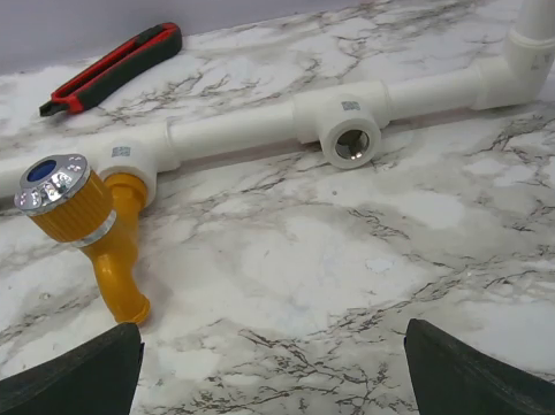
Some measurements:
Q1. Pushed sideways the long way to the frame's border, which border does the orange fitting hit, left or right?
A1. right

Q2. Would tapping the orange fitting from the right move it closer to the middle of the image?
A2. no

